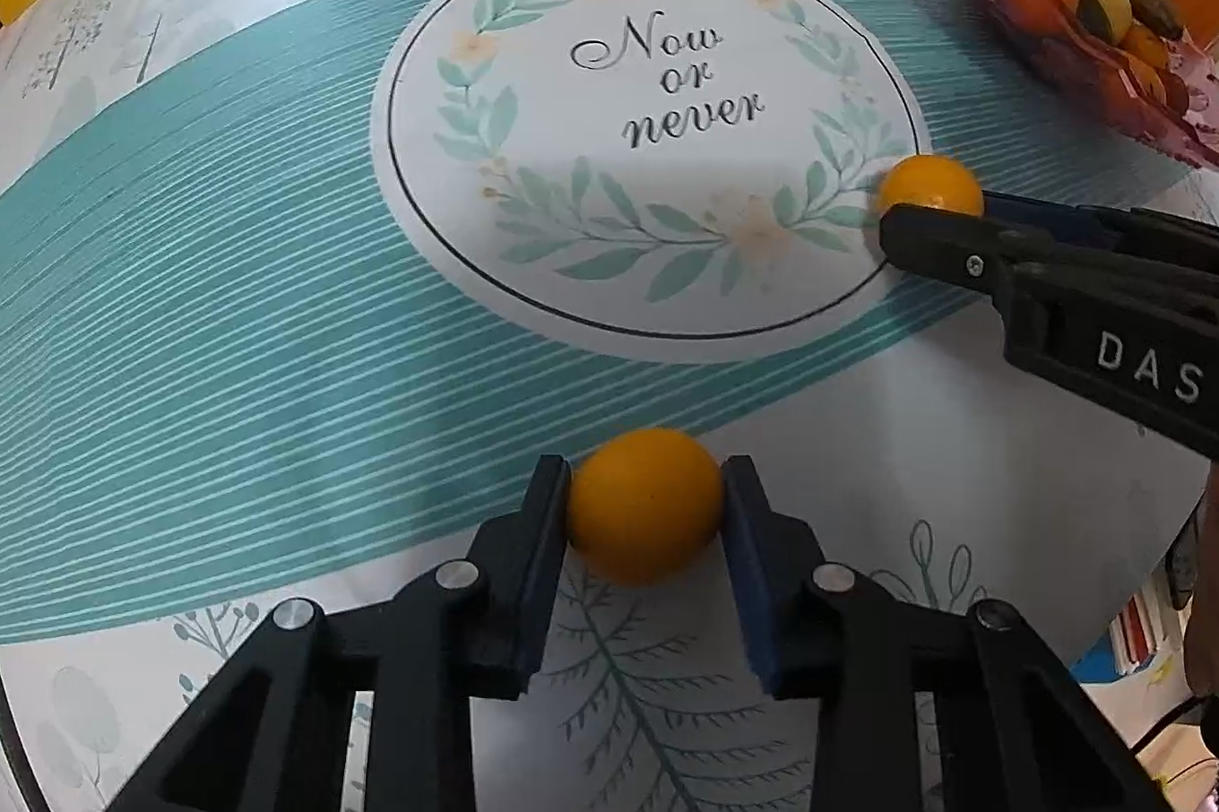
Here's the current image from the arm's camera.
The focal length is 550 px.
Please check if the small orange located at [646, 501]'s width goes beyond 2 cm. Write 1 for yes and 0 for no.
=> 1
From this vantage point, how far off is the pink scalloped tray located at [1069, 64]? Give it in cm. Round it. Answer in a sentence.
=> The pink scalloped tray located at [1069, 64] sits 16 cm from the camera.
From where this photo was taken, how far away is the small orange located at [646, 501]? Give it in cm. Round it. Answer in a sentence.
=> Looking through the camera, the small orange located at [646, 501] is about 10 cm away.
